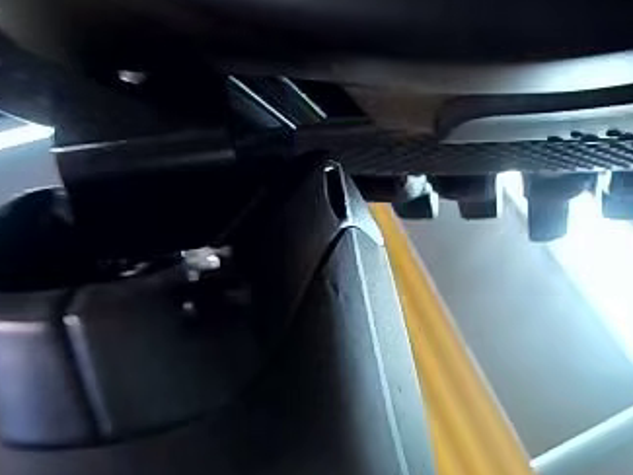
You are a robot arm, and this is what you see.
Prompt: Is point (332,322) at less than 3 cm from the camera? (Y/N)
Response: N

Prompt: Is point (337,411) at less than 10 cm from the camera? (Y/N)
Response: Y

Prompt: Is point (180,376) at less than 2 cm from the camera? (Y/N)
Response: N

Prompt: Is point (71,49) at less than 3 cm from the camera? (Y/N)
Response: N

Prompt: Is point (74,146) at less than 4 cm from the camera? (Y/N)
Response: N

